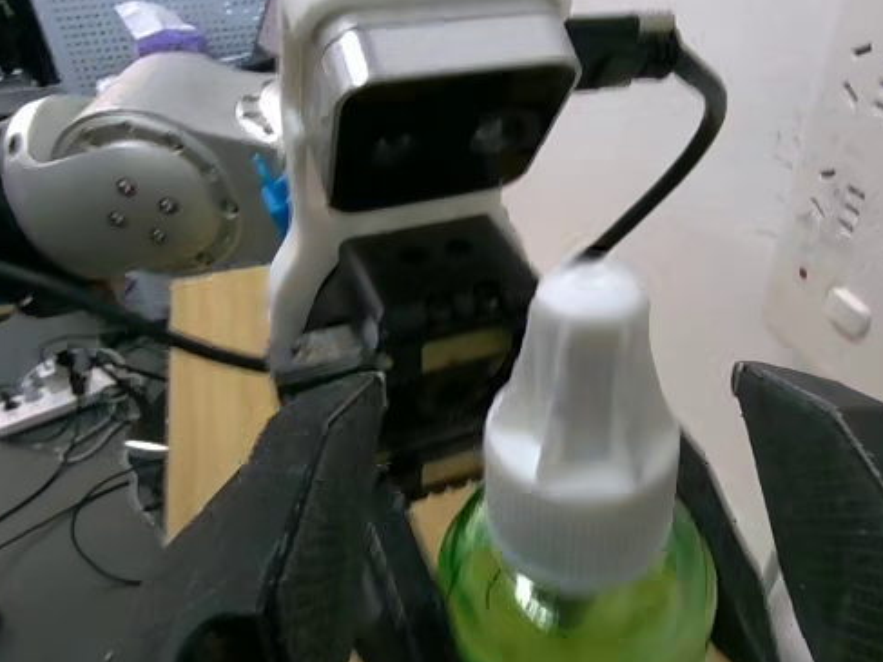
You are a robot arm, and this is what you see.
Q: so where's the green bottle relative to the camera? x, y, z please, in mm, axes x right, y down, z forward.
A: (9, 33, 92)
